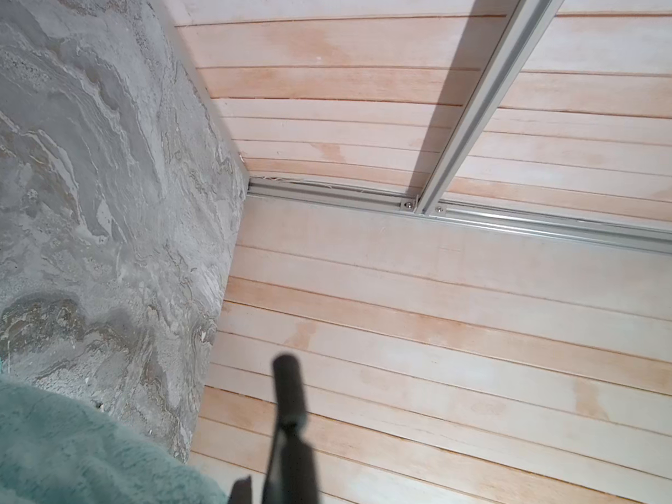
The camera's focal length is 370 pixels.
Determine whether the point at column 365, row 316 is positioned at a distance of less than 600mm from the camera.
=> No
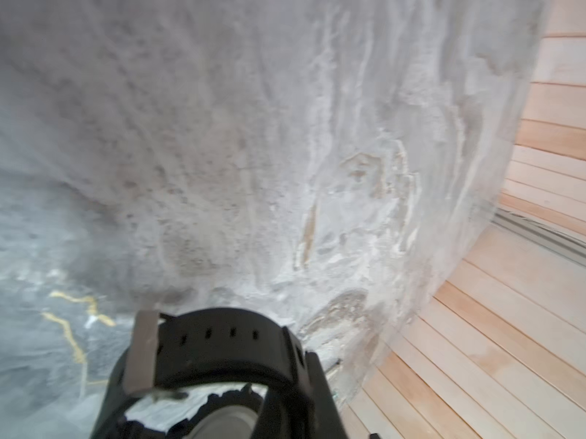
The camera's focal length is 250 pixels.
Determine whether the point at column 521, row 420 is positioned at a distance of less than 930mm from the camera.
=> Yes
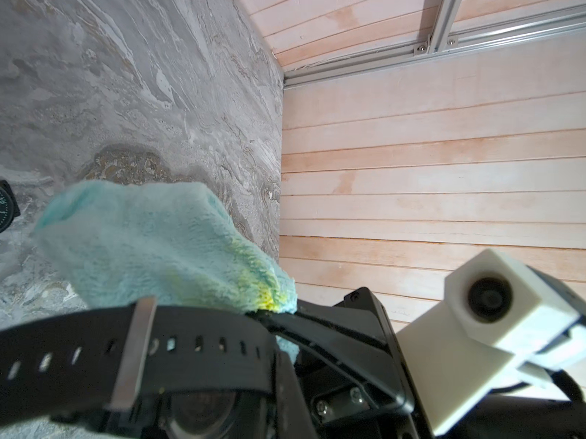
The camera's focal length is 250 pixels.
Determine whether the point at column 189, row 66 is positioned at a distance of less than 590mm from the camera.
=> Yes
